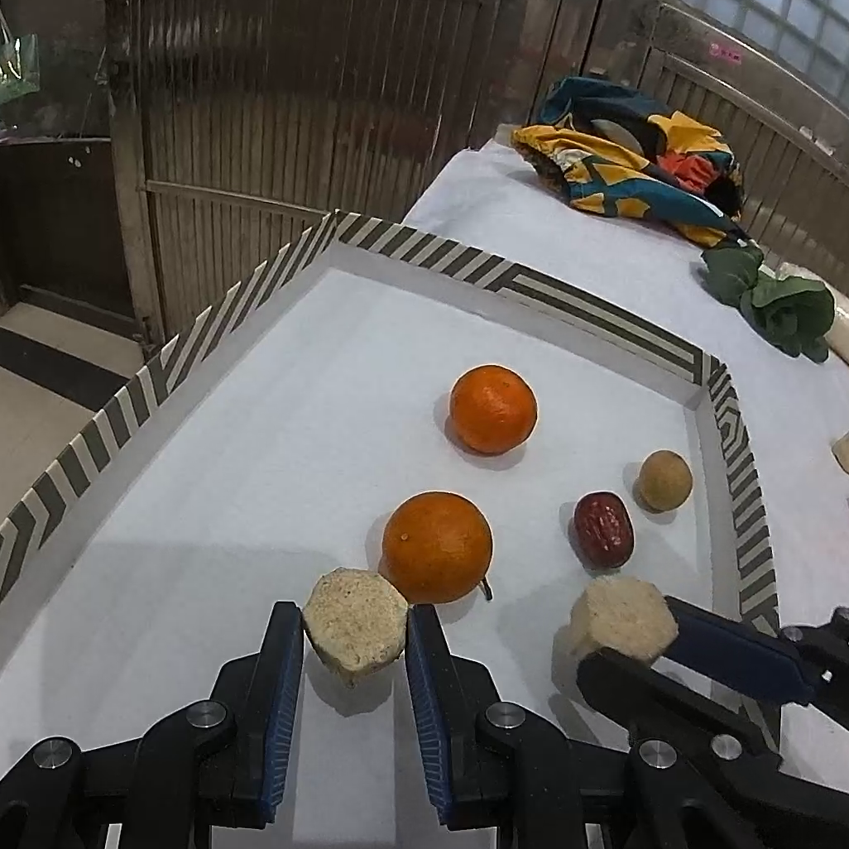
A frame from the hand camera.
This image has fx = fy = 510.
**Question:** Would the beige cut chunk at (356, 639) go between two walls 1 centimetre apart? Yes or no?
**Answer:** No

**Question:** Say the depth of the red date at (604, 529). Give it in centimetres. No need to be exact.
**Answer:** The distance from the camera to the red date at (604, 529) is 16 centimetres.

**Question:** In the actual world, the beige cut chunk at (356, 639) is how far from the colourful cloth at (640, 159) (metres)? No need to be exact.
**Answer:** Measured in 3D, the distance from the beige cut chunk at (356, 639) to the colourful cloth at (640, 159) is 0.55 metres.

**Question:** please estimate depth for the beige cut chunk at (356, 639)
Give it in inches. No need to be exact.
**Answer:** The distance from the camera to the beige cut chunk at (356, 639) is 5 inches.

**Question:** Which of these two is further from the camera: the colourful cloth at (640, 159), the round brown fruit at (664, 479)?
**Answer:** Of the colourful cloth at (640, 159) and the round brown fruit at (664, 479), the one farther from the camera is the colourful cloth.

